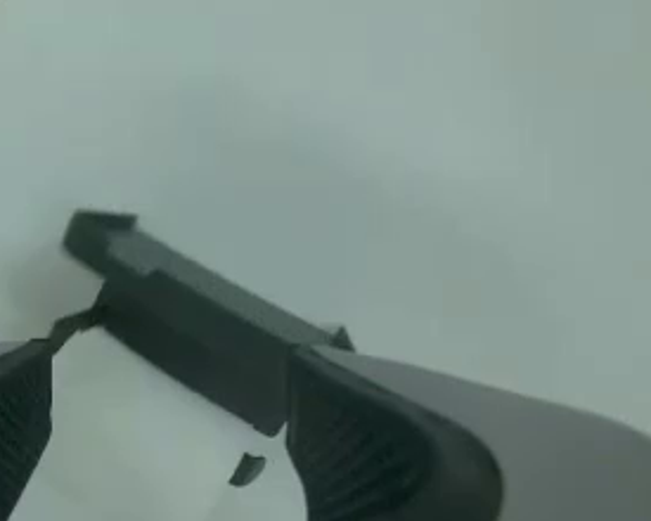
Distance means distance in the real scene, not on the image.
straight-line distance the spot at (218, 166) to the spot at (261, 193): 38 mm
distance from camera to the spot at (337, 69): 254 mm
est. distance the spot at (280, 27) to the spot at (313, 107): 73 mm
the spot at (67, 372) camera distance: 260 mm
camera range to the spot at (313, 107): 255 mm
the spot at (218, 166) depth value: 252 mm
